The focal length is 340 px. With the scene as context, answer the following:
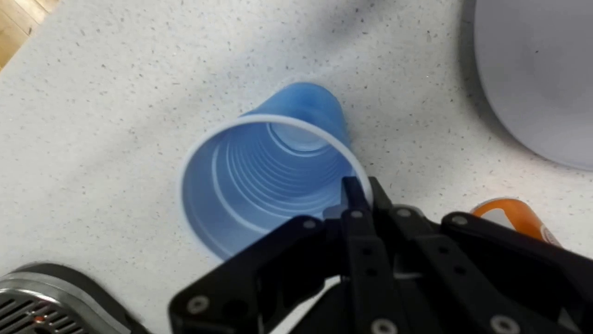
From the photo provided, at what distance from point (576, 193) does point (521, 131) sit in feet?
0.31

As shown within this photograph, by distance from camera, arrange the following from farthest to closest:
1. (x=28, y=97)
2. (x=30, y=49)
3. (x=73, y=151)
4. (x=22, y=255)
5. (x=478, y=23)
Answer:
(x=22, y=255) > (x=73, y=151) > (x=28, y=97) > (x=30, y=49) > (x=478, y=23)

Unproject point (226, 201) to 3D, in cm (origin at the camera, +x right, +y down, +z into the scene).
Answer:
(-4.3, 2.2, 19.8)

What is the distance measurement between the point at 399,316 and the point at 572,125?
265 millimetres

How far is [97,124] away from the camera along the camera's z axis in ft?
0.93

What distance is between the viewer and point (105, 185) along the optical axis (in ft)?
1.04

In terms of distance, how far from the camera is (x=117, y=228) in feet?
1.13

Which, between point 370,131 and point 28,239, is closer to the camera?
point 370,131

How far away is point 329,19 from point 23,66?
0.779 ft

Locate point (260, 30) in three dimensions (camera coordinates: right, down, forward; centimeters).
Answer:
(-2.8, -9.3, 23.8)

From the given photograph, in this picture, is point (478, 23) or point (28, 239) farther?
point (28, 239)

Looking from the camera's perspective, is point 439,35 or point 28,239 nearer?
point 439,35

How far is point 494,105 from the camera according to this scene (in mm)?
243

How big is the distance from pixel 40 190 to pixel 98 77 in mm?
146

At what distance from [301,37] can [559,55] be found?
0.582 ft

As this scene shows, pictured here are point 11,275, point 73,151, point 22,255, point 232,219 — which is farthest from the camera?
point 22,255

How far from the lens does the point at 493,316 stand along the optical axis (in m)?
0.07

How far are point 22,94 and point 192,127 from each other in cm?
13.9

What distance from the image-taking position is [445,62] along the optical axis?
241 mm

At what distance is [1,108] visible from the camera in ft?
0.93

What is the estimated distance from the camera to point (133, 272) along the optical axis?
0.38 m

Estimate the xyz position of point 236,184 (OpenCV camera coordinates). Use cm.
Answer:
(-3.9, 1.3, 20.8)

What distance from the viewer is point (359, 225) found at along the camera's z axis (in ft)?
0.37
